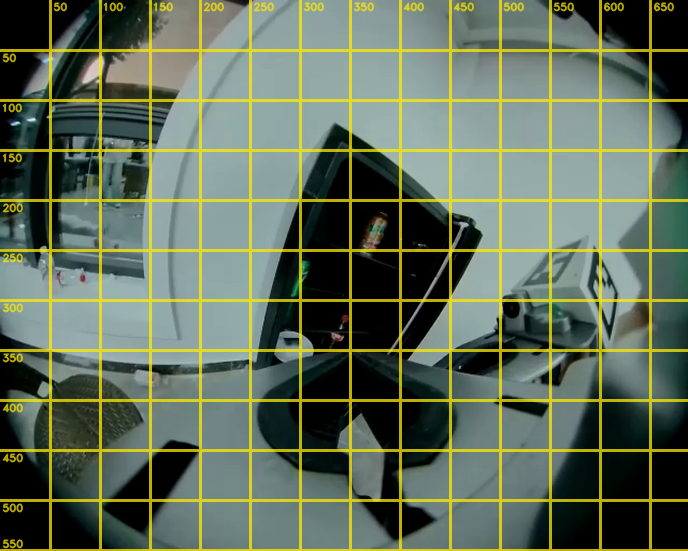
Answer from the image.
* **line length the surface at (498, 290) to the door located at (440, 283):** 15.2 in.
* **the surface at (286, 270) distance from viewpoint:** 9.4 in.
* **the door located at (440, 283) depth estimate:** 14.9 in.
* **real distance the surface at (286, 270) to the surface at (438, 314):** 14.9 in.
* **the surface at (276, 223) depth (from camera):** 19.0 in.
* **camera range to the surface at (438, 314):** 15.3 in.
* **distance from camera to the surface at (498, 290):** 19.8 in.
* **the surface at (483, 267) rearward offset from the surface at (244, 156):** 7.6 in.
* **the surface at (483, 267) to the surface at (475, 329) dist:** 10.2 in.
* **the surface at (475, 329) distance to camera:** 21.6 in.
